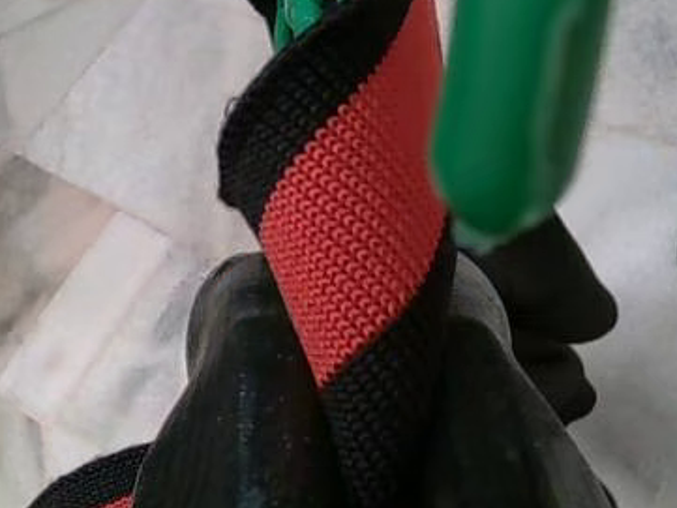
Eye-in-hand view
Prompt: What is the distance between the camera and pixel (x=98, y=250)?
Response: 1029 millimetres

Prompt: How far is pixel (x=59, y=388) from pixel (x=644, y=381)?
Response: 713 millimetres

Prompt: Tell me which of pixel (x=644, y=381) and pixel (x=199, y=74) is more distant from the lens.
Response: pixel (x=199, y=74)

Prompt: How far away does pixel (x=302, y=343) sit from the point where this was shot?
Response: 61 millimetres

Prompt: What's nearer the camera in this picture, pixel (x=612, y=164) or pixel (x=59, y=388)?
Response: pixel (x=612, y=164)

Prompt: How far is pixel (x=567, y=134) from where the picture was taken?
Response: 71 millimetres

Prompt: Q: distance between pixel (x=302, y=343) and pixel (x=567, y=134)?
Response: 32 millimetres

